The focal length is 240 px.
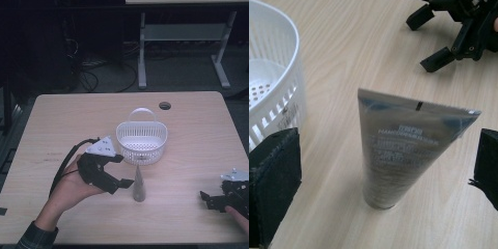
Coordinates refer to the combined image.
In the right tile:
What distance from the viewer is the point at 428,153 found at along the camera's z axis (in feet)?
0.457

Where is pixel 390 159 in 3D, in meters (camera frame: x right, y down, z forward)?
(0.010, 0.022, 0.148)

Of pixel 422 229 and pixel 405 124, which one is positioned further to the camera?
pixel 422 229

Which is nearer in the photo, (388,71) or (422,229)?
(422,229)

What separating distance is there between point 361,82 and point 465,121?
222 millimetres

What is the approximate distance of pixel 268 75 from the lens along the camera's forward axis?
29.1cm

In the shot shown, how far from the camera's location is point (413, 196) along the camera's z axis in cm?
23.9

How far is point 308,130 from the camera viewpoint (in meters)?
0.268

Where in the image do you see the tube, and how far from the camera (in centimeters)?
(404, 147), 13.7 centimeters

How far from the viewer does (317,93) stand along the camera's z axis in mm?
298

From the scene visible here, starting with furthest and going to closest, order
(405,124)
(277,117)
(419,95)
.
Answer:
(419,95), (277,117), (405,124)

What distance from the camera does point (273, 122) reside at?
0.187 m

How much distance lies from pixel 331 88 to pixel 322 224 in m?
0.165

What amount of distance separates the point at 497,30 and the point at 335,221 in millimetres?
291

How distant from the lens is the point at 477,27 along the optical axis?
29.0cm

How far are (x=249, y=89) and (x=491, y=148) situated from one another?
0.922ft

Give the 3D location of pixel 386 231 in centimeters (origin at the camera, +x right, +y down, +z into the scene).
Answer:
(1.2, 9.9, 21.8)

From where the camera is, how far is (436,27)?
0.402m
